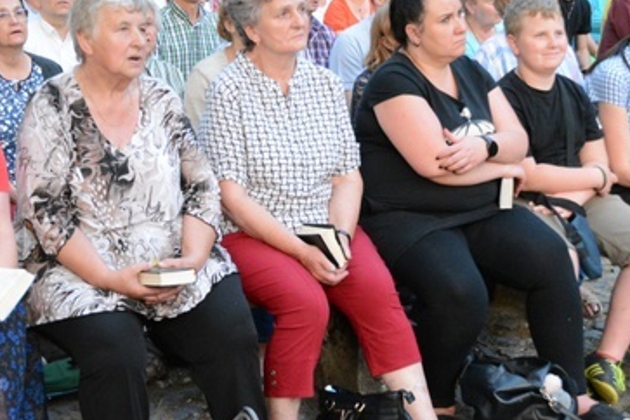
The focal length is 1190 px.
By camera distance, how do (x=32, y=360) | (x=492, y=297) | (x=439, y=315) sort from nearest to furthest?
(x=32, y=360) → (x=439, y=315) → (x=492, y=297)

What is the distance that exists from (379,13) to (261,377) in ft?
6.30

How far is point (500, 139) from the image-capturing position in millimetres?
4889

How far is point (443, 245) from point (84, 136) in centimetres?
147

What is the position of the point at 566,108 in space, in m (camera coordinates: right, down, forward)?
(1.12, -0.45, 5.30)

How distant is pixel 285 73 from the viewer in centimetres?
464

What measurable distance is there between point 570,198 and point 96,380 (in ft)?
7.85

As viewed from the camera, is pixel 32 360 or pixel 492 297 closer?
pixel 32 360

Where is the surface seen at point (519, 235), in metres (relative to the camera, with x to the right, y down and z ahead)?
(0.81, 0.10, 4.74)

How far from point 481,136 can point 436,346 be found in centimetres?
87

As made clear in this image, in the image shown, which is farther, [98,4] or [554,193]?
[554,193]

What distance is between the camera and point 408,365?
442 centimetres

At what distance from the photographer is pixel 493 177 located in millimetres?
4849

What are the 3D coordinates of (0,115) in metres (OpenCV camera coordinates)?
(-1.41, -0.42, 5.35)

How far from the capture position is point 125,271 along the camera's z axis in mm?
3952

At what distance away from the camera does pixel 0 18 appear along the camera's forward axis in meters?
5.50

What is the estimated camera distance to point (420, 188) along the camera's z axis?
4.81m

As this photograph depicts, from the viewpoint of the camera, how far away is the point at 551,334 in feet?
15.5

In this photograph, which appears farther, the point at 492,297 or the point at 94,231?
the point at 492,297

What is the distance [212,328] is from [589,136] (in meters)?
2.22

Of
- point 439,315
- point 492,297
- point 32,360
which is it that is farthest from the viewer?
point 492,297

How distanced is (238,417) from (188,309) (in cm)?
40

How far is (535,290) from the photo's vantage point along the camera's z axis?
15.6ft
